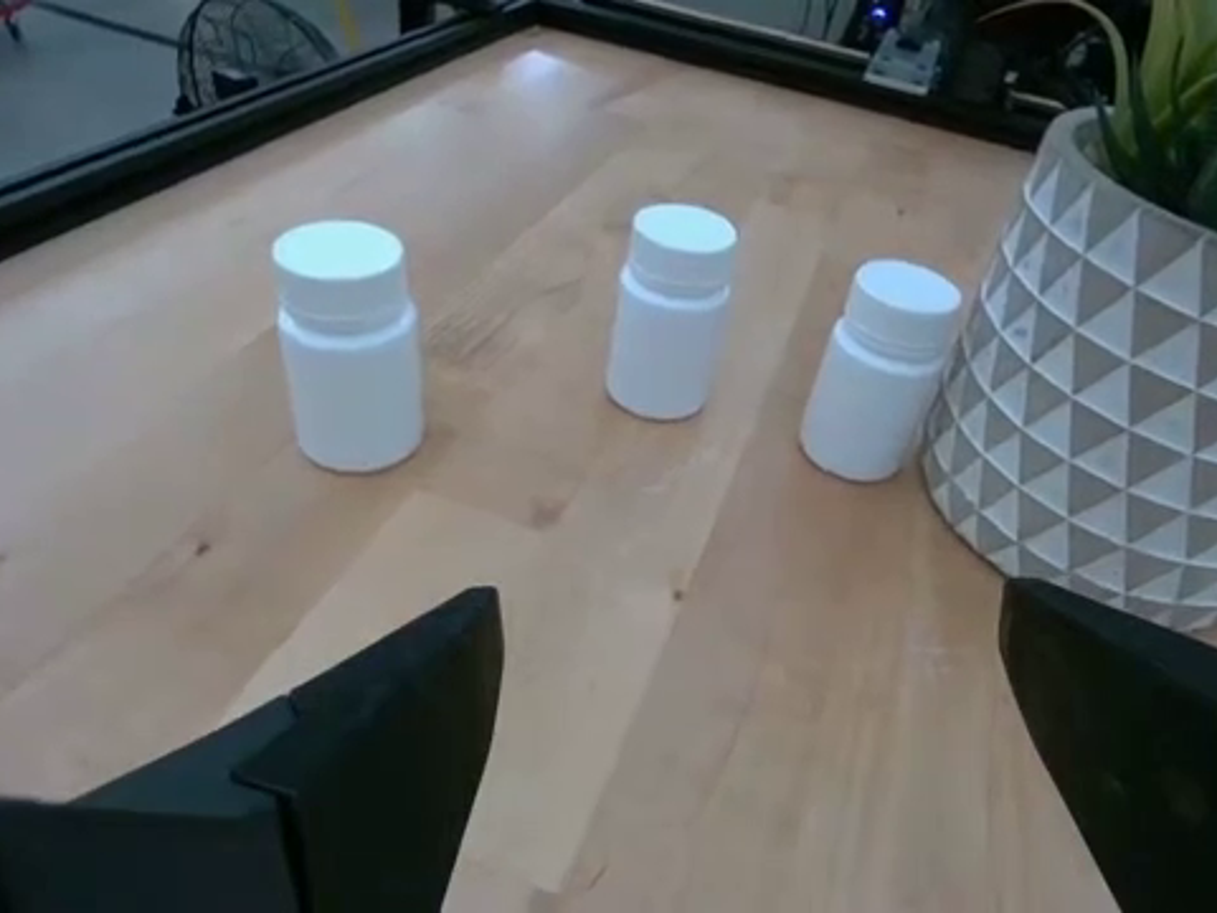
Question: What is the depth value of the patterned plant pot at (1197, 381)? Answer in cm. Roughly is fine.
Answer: 21 cm

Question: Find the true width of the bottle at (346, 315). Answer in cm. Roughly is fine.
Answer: 4 cm

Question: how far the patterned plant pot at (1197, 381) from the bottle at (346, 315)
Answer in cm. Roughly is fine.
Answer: 23 cm

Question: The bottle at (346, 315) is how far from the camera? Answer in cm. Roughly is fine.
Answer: 23 cm

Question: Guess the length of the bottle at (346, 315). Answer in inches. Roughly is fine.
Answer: 3 in

